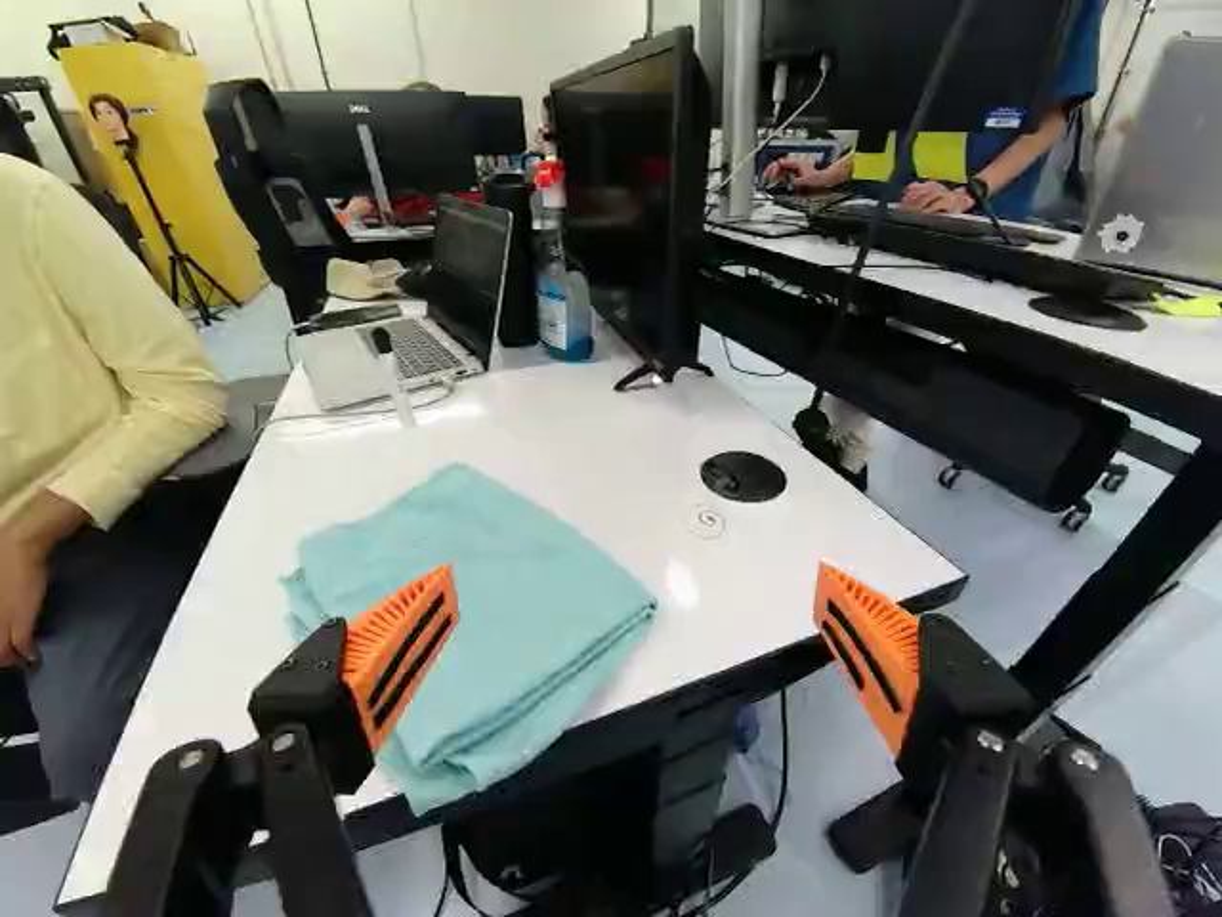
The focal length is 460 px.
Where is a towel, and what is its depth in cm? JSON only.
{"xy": [554, 616], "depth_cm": 32.9}
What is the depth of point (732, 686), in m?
0.326
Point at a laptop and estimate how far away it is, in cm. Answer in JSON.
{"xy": [443, 344], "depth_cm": 75.4}
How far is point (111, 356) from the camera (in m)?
0.573
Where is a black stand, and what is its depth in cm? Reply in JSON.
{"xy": [180, 262], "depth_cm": 328.7}
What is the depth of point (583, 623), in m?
0.321
